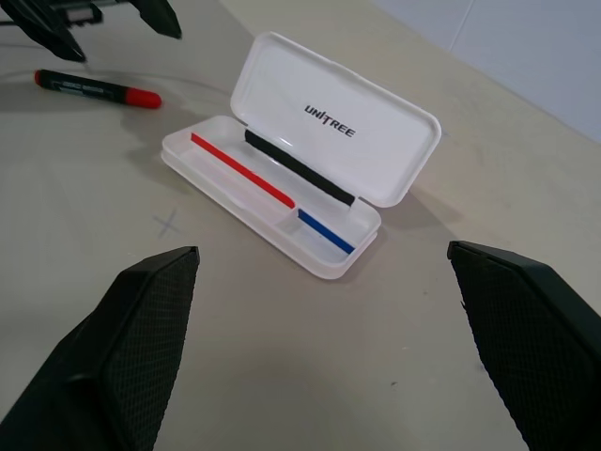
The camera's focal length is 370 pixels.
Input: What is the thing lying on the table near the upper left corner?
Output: It is a marker pen with a red cap.
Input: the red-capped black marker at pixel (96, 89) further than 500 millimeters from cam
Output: No.
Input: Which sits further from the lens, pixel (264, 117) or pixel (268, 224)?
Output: Pixel (264, 117).
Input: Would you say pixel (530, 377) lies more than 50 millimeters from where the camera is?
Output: Yes.
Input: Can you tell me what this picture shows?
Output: A white Unitree case with red, black and blue strips sits on a table near a marker, with dark gripper fingers at the edges of the view.
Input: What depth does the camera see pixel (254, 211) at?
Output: 302 millimeters.
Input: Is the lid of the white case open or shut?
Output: The lid of the white case is open.
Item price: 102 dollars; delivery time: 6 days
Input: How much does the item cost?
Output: The item costs 102 dollars.
